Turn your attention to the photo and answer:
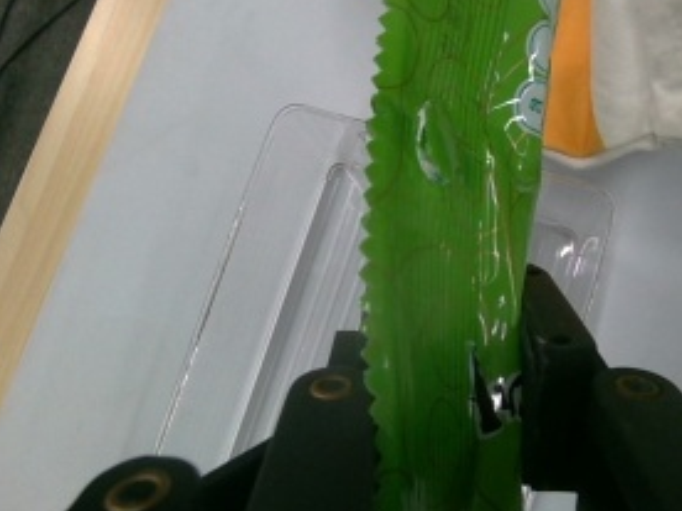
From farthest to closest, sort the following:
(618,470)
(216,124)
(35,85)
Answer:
(35,85) > (216,124) > (618,470)

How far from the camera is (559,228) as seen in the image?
11.24 inches

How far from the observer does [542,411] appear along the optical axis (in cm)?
7.5

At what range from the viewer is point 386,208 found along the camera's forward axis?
73 millimetres

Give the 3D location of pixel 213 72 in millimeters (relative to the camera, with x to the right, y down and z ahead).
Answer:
(-80, -117, 358)

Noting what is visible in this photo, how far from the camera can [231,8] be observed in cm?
36.3

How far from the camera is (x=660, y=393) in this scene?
0.066m

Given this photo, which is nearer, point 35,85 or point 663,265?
point 663,265

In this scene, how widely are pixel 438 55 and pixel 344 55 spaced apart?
10.77 inches

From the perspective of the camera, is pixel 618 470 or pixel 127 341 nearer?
pixel 618 470

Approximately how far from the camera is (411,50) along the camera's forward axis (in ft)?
0.250

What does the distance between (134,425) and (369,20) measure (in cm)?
28.4

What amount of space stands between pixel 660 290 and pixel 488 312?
9.31 inches

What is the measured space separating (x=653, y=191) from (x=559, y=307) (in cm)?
23.8

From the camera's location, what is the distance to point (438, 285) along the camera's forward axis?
7.7 cm

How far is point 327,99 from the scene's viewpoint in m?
0.334

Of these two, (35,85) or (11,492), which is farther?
(35,85)

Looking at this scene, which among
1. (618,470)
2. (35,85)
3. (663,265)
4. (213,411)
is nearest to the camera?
(618,470)

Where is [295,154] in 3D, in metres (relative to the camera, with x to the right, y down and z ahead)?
(-0.026, -0.061, 0.332)

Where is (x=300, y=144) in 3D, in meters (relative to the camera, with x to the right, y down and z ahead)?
(-0.024, -0.067, 0.332)

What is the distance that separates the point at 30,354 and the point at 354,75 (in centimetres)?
27.1

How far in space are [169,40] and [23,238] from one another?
6.71 inches

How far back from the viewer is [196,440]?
318 millimetres
